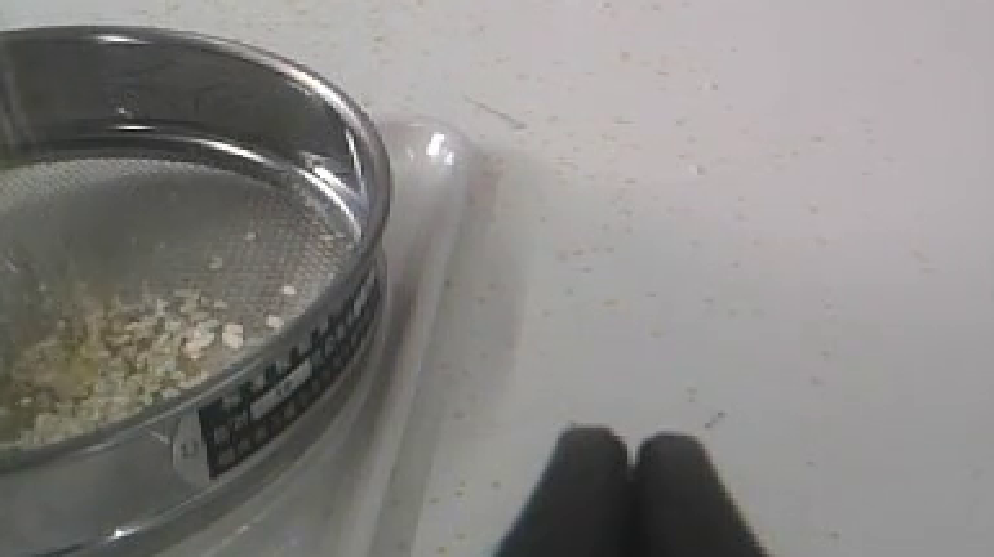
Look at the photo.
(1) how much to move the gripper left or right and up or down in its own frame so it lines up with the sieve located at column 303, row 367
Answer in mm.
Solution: 85 mm left, 94 mm down.
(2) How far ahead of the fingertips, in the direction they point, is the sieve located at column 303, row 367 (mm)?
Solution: Approx. 201 mm.
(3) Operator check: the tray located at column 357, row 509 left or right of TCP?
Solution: Left.
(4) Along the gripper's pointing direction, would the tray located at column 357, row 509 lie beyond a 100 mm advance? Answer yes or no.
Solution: Yes.
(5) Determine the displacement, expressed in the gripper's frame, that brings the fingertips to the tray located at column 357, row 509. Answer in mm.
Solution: 70 mm left, 129 mm down, 187 mm forward.
